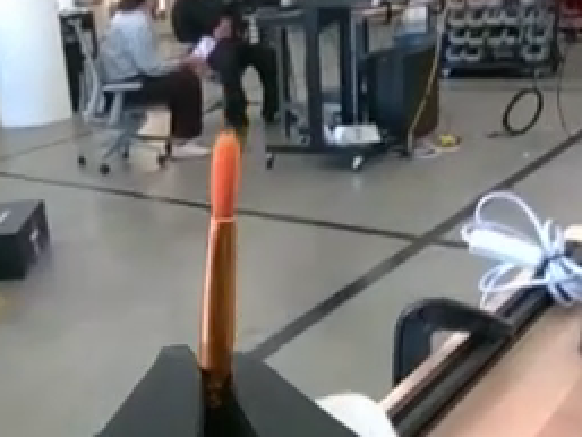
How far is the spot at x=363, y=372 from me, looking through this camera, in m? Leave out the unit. 2.193
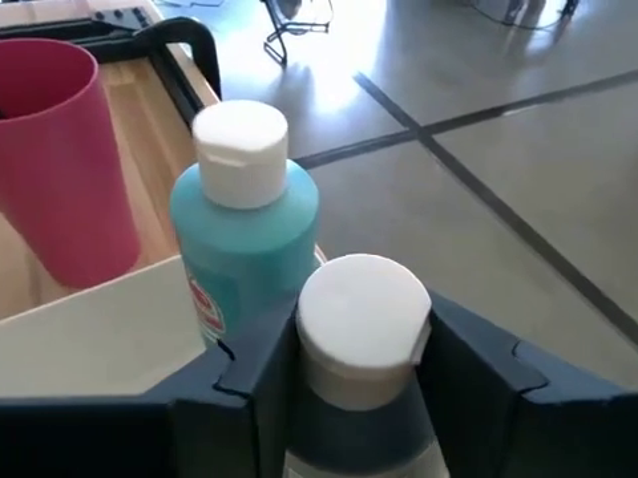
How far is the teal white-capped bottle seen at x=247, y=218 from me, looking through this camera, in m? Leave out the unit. 0.131
